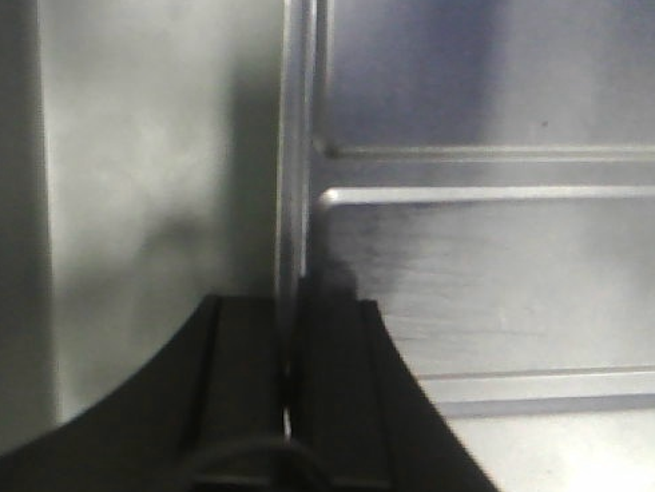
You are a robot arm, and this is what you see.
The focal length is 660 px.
- Which is closer: the surface at [35, 161], the surface at [595, 385]?
- the surface at [35, 161]
- Please tell me whether the surface at [6, 234] or the surface at [213, 463] is farther from the camera.
- the surface at [6, 234]
- Work out how far the surface at [213, 463] is from the surface at [595, 385].
- 101mm
- how far the surface at [342, 174] from the surface at [177, 169]
- 30mm
- Tell me how far into the scene the surface at [177, 169] sits, measured from the camera.
- 117mm
